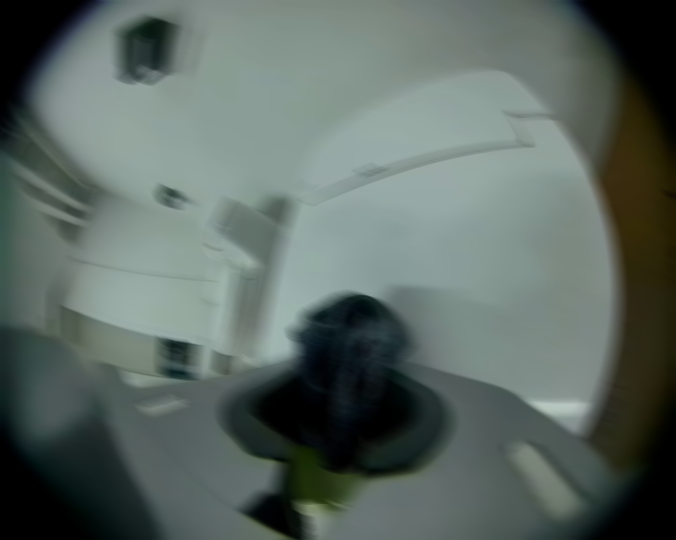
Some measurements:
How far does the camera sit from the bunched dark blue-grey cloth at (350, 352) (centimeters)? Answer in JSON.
{"estimate_cm": 7.8}
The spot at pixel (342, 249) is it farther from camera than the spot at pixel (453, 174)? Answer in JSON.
{"estimate": true}
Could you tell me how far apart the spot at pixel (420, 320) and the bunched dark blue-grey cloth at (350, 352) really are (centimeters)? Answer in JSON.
{"estimate_cm": 6.0}
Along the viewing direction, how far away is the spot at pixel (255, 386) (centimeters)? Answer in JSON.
{"estimate_cm": 5.8}
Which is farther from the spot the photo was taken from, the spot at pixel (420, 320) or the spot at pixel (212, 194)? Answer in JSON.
{"estimate": "spot at pixel (212, 194)"}
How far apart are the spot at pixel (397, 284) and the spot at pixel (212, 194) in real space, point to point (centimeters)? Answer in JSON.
{"estimate_cm": 123.7}
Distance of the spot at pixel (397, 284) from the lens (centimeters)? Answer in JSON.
{"estimate_cm": 12.3}
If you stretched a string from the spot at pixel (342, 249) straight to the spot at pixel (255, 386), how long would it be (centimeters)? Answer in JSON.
{"estimate_cm": 14.7}
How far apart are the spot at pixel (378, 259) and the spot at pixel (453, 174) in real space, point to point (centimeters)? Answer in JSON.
{"estimate_cm": 10.2}
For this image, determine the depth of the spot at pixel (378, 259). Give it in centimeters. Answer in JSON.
{"estimate_cm": 14.0}
